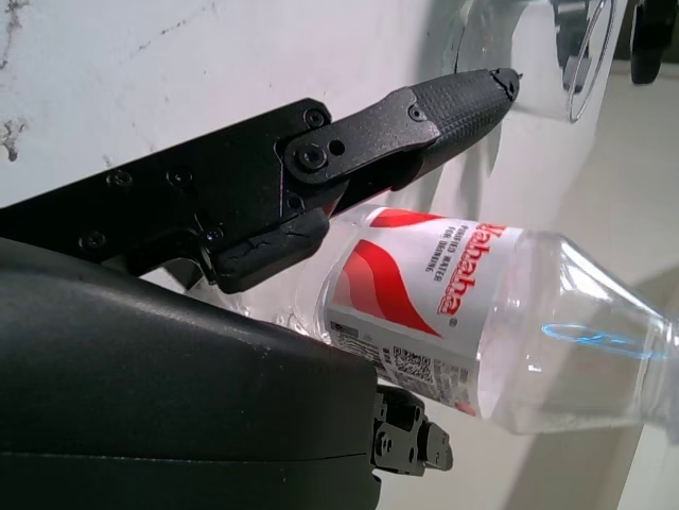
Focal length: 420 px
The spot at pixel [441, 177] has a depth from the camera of 11.7 inches.
